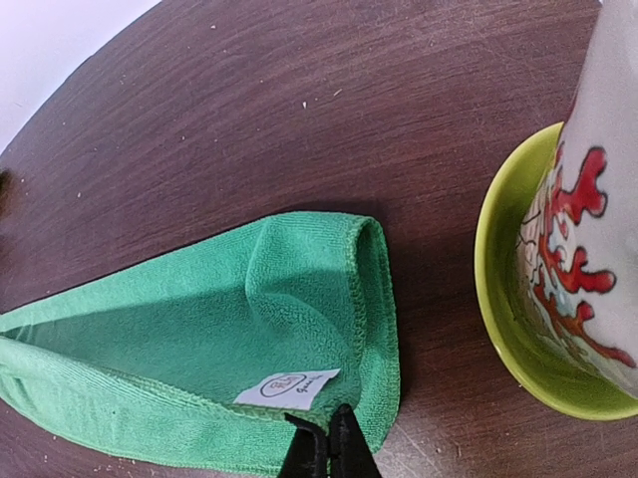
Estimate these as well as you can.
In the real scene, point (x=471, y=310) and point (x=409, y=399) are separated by 2.1 inches, point to point.
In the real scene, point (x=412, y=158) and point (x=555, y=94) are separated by 4.0 inches, point to point.
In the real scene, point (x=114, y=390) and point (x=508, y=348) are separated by 9.8 inches, point to point.
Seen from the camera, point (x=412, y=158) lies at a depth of 7.0 inches.
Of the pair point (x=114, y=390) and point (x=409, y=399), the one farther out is point (x=114, y=390).
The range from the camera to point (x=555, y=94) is 6.2 inches.
